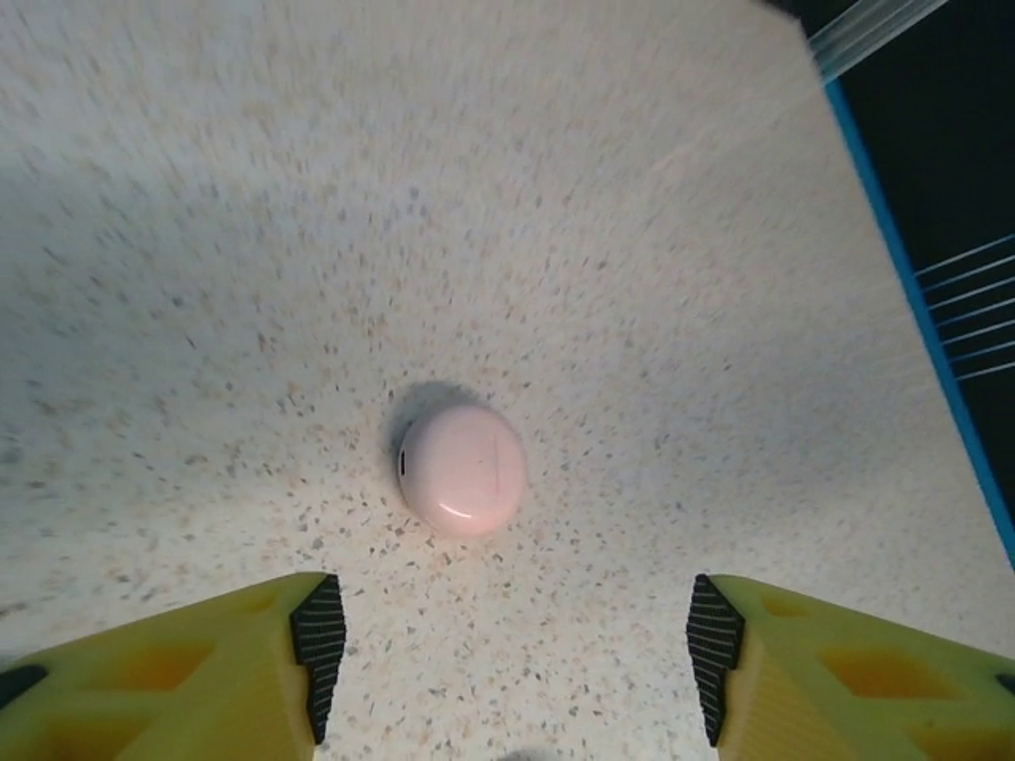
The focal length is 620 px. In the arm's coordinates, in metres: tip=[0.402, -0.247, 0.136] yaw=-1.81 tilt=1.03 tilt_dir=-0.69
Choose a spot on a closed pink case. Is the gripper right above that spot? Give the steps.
Closed pink case: pixel (462, 468)
Going straight down, the gripper lands at: (277, 624)
Error right in the picture ≈ 0.051 m
Error up in the picture ≈ 0.053 m
Picture right, in the arm's axes = (cos(yaw), sin(yaw)) = (cos(-1.81), sin(-1.81)) = (-0.237, -0.972)
Picture up, in the arm's axes = (-sin(yaw), cos(yaw)) = (0.972, -0.237)
Move = error right × picture right + error up × picture up = 0.051 × (-0.237, -0.972) + 0.053 × (0.972, -0.237) = (0.039, -0.062) m
Goal = tip + move = (0.402, -0.247) + (0.039, -0.062) = (0.441, -0.309) m
Distance to move = √(0.039² + (-0.062)²) = 0.073 m
Lined up (within 0.02 m)? 0.073 ≥ 0.02, so no
